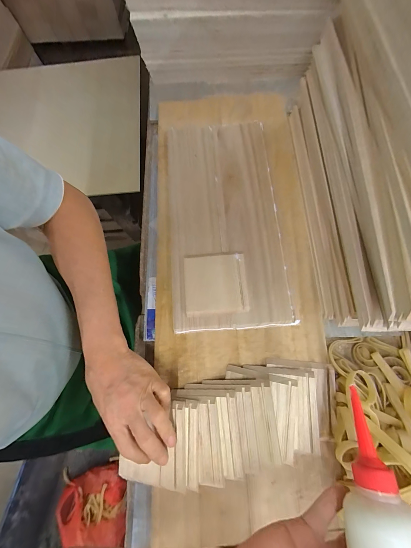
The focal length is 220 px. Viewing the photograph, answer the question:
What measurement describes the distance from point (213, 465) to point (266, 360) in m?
0.141

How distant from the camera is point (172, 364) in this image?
0.325 m

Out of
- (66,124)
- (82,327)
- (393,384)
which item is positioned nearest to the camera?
(82,327)

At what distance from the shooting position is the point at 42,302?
0.273 m

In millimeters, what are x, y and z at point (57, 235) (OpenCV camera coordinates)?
(-193, -50, 284)

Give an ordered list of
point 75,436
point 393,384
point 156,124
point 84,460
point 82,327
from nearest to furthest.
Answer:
point 82,327
point 393,384
point 75,436
point 156,124
point 84,460

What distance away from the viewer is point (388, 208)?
199mm

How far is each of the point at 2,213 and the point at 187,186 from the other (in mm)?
264

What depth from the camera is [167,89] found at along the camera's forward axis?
47.7 cm

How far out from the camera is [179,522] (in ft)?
0.903

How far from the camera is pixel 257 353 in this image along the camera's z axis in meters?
0.326

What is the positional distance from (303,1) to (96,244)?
519mm

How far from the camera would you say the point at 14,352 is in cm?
22.2

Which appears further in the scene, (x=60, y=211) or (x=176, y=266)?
(x=176, y=266)

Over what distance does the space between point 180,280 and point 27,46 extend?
2091 millimetres

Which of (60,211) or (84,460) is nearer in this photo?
(60,211)

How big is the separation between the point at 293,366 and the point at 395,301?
171 mm

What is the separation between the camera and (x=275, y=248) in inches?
14.21

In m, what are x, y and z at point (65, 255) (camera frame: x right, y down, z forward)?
(-0.181, -0.024, 0.284)

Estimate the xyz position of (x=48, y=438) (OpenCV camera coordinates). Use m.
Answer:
(-0.244, 0.256, 0.339)

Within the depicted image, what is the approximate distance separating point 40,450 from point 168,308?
0.283 meters

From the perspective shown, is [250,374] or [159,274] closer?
[250,374]

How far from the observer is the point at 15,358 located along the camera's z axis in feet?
0.731
